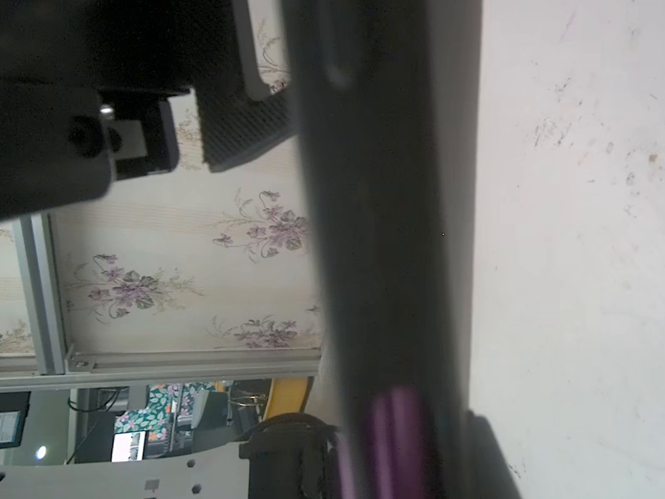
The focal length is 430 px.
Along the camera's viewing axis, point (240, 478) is 39 cm out.
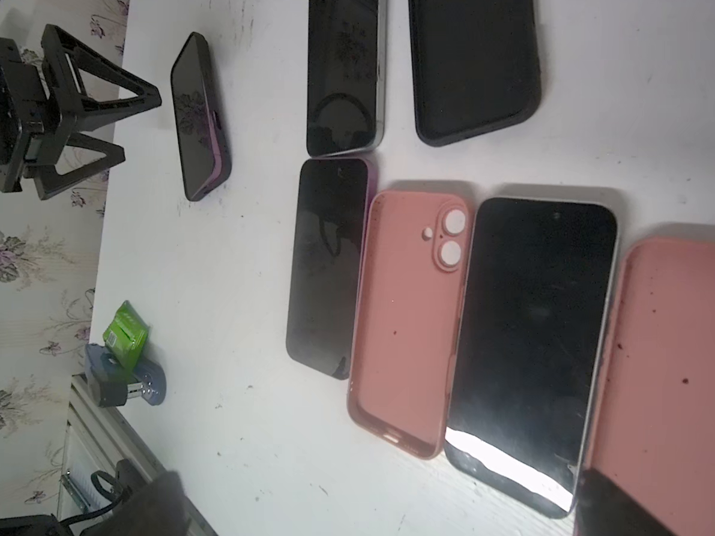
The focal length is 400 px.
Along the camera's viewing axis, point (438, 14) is 25 cm out.
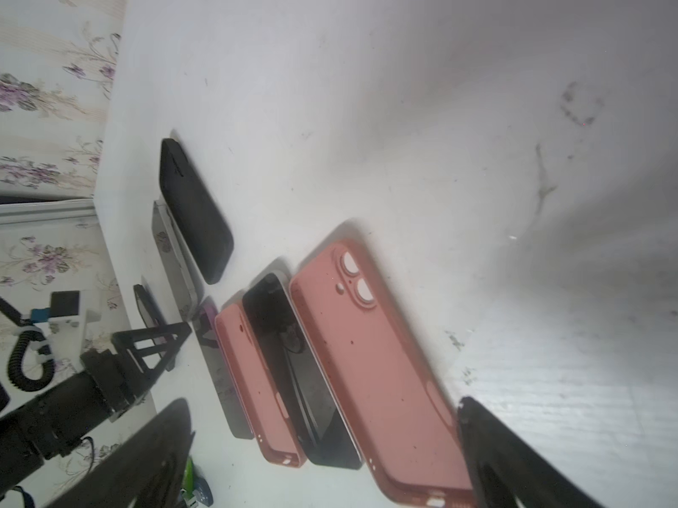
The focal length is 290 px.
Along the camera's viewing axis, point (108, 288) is 69 cm out.
